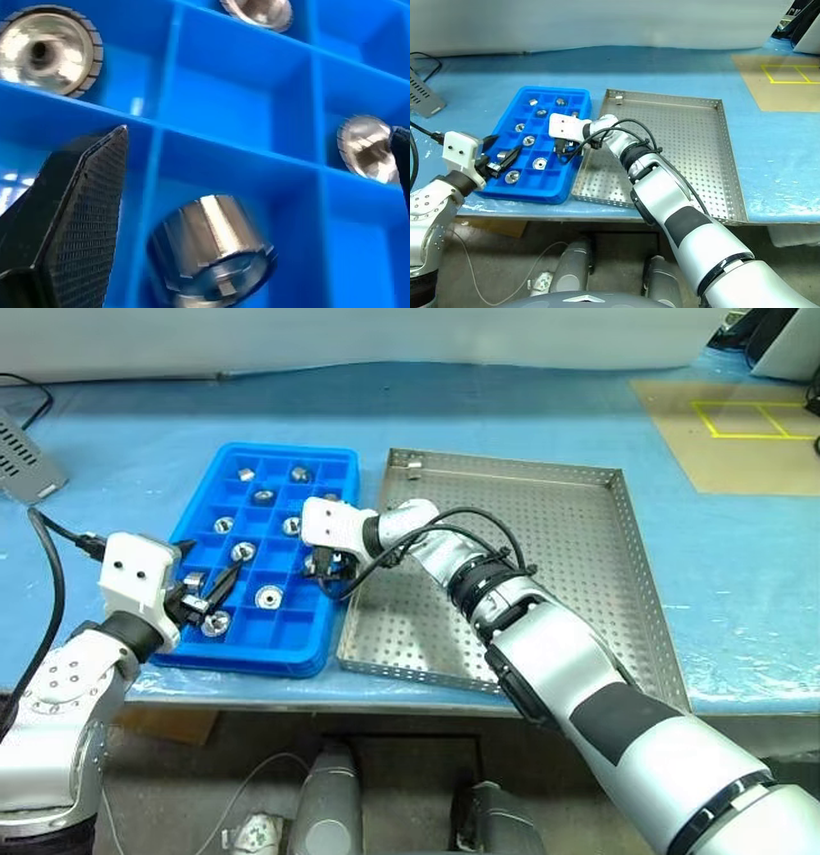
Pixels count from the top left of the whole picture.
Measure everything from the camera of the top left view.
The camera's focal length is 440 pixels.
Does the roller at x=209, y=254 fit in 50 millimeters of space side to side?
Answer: Yes.
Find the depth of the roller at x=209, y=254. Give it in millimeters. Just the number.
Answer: 119
